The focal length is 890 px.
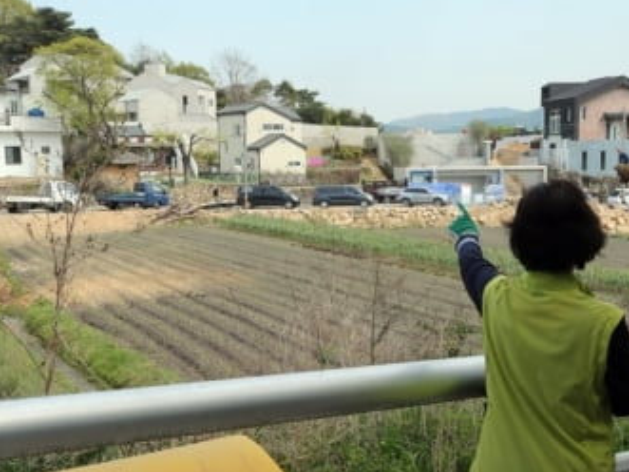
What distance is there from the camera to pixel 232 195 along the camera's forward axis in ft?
194

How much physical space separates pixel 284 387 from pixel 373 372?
0.29m

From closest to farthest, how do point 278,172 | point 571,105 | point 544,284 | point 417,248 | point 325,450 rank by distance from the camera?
point 544,284
point 325,450
point 417,248
point 571,105
point 278,172

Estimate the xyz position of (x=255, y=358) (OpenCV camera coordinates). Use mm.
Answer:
(-973, 2040, 14895)

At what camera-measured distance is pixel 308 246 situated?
3482 cm

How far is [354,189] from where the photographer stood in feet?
194

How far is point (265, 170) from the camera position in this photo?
75.1 metres

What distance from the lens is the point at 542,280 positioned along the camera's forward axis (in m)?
2.23

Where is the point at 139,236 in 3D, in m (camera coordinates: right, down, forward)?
(-7.38, 0.06, 38.49)

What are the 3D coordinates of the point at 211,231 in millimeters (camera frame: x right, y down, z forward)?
(-4785, -206, 42409)

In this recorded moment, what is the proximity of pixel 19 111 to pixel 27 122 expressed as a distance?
564cm

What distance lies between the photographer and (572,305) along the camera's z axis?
2.17 metres

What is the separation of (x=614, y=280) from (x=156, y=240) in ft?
62.8

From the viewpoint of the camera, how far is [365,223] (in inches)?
1955

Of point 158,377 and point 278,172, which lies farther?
point 278,172

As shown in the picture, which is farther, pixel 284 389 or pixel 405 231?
pixel 405 231

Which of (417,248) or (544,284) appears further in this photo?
(417,248)

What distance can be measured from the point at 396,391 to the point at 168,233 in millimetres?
38192

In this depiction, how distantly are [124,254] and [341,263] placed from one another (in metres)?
8.31

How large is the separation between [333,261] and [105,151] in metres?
24.3

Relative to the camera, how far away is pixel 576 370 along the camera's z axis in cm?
213

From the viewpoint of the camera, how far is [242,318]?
1912 cm

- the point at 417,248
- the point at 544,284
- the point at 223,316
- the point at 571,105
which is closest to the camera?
the point at 544,284
